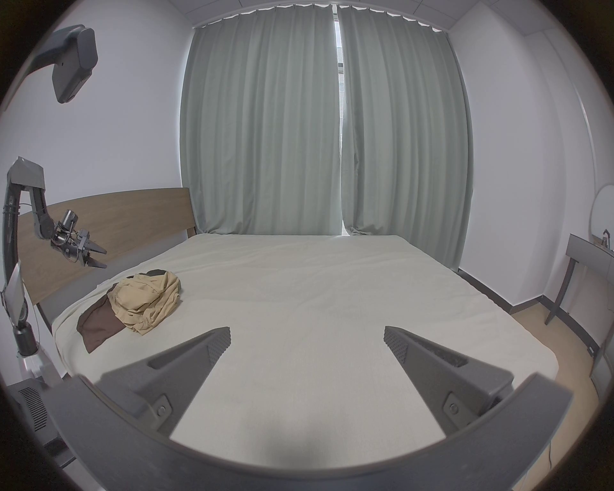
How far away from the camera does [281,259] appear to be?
929 millimetres

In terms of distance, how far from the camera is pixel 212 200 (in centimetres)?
142.7

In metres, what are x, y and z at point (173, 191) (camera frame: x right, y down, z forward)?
(-1.165, -0.472, 1.166)

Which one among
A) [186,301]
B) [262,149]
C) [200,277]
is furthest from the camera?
[262,149]

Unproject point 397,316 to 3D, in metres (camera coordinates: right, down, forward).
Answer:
(0.288, 0.226, 0.466)

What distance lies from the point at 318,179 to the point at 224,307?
1.19 metres

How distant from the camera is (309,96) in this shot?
108.6 cm

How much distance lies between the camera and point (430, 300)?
0.53 meters

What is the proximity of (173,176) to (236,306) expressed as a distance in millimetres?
1500

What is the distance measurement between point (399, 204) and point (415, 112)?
2.855 ft

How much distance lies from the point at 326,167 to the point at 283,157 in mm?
363

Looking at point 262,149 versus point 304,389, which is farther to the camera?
point 262,149

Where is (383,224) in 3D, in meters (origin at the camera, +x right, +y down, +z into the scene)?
(0.698, -0.196, 1.417)

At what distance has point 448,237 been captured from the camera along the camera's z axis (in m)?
1.34

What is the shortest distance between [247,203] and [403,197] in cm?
140.7

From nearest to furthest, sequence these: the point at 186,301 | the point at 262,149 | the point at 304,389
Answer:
the point at 304,389 → the point at 186,301 → the point at 262,149

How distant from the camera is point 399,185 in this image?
1311 mm

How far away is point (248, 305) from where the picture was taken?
54.6 cm

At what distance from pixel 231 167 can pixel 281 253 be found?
3.166 ft

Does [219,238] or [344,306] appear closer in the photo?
[344,306]

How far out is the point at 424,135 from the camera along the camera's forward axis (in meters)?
1.10

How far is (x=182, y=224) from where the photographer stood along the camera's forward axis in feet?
4.23

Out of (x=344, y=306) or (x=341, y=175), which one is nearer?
(x=344, y=306)
